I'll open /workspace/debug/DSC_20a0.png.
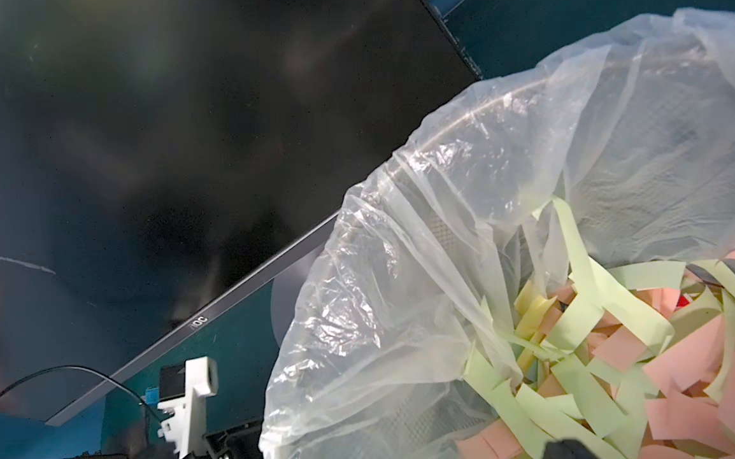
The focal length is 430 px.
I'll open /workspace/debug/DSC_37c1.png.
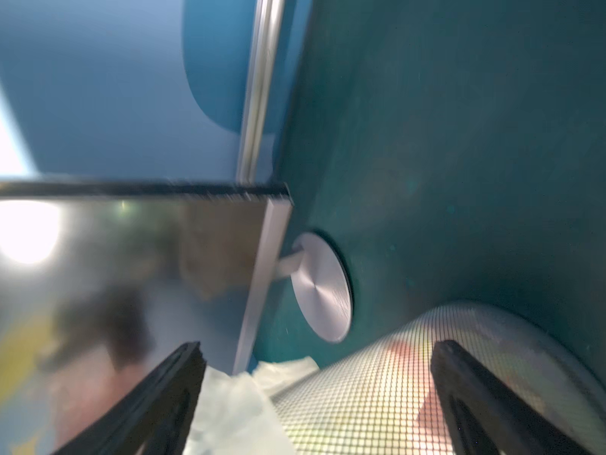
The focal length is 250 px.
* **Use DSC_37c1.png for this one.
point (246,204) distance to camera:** 170 millimeters
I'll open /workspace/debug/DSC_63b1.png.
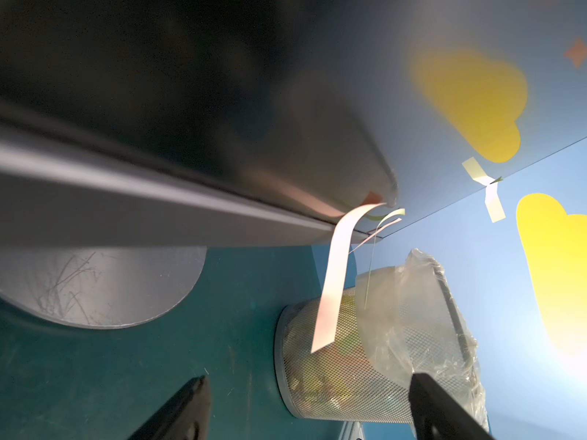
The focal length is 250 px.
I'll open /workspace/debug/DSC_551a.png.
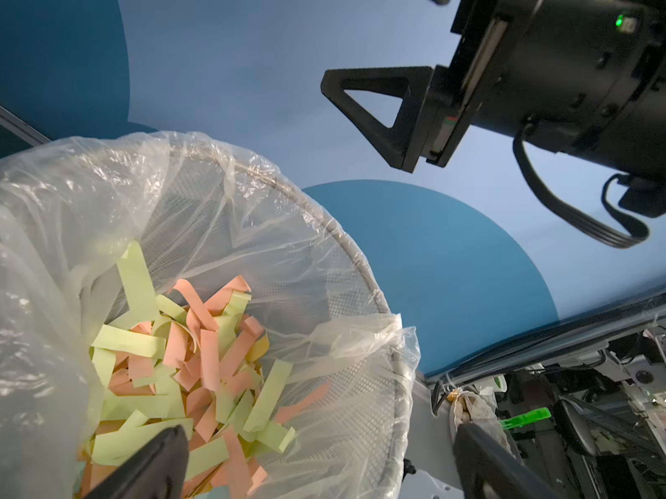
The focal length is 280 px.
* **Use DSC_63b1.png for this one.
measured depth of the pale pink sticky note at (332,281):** 108 millimeters
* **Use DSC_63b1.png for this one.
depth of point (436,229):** 611 millimeters
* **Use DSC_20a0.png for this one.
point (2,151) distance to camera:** 240 millimeters
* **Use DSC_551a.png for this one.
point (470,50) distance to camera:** 137 millimeters
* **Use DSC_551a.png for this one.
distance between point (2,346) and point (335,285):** 208 millimeters
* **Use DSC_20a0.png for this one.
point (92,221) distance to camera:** 289 millimeters
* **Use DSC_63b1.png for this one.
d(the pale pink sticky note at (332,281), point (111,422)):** 202 millimeters
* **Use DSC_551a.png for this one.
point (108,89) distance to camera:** 394 millimeters
